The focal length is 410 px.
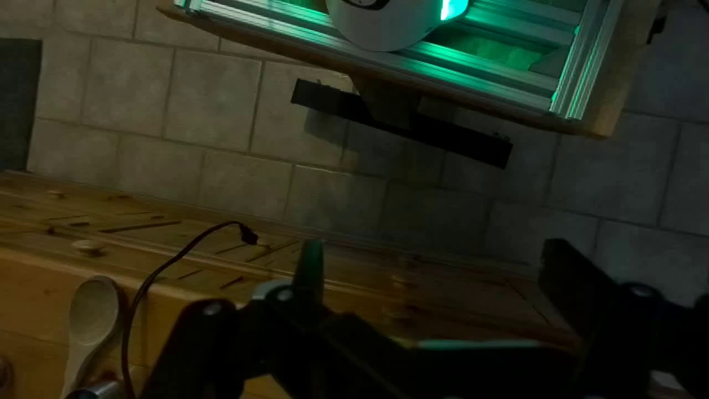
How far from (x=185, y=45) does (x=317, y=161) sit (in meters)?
0.589

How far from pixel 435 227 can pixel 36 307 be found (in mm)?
962

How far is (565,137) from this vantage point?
1140 mm

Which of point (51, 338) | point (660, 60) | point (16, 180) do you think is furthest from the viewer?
point (16, 180)

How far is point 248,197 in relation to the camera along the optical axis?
130.8 centimetres

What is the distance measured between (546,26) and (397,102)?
57.8 cm

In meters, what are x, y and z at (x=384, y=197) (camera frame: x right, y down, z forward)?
(0.083, -0.015, 1.232)

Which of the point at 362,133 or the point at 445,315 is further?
the point at 362,133

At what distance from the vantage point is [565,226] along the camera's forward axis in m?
1.147

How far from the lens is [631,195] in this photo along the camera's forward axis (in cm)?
111.8

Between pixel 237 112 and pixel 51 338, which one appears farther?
pixel 237 112

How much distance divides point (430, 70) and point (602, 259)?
953 mm

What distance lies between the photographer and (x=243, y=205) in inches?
51.64

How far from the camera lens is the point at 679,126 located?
3.592ft

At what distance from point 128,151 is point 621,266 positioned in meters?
1.571

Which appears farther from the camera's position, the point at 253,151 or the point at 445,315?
the point at 253,151

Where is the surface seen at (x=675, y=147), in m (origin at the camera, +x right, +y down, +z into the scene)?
(0.859, -0.146, 1.097)

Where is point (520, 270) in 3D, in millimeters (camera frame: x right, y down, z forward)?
(447, 188, 1108)

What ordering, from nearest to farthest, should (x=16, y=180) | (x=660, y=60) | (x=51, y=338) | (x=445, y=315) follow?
(x=51, y=338) < (x=445, y=315) < (x=660, y=60) < (x=16, y=180)

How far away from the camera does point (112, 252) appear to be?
2.059 ft

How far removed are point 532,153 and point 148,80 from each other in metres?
1.243

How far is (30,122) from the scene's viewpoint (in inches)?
57.28

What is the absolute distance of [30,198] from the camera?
1051mm
